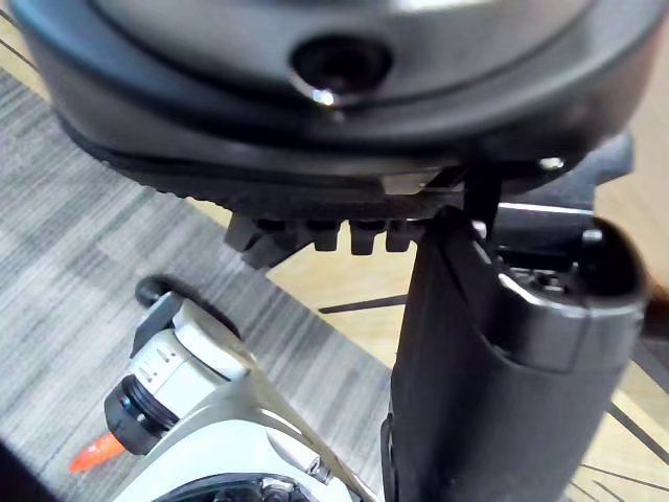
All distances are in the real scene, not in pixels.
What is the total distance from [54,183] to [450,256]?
0.758 m

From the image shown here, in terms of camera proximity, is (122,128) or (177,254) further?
(177,254)

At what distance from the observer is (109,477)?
0.545 meters

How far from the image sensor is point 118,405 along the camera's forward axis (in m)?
0.304

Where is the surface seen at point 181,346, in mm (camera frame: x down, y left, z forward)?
(82, 172, 324)

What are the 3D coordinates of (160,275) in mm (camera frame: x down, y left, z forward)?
(17, 362, 605)

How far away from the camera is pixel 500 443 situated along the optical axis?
2.23 inches

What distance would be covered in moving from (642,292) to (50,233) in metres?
0.768

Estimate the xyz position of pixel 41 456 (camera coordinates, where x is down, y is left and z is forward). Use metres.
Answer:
(0.317, 0.514, 0.512)

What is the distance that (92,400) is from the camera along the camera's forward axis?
0.552m

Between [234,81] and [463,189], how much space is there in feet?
0.161

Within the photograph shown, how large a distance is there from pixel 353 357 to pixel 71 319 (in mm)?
554

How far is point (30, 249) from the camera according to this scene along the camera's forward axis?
54.3 centimetres

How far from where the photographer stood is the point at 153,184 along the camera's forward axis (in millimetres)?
63

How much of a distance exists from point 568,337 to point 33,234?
77.2 cm

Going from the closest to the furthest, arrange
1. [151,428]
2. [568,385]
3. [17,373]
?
[568,385] → [151,428] → [17,373]

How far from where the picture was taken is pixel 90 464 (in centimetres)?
53.8

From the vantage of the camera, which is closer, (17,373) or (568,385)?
(568,385)

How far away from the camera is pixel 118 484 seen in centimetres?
54.7

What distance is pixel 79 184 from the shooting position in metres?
0.575

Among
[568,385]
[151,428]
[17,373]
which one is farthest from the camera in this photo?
[17,373]

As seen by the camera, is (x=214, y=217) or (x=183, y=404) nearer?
(x=183, y=404)
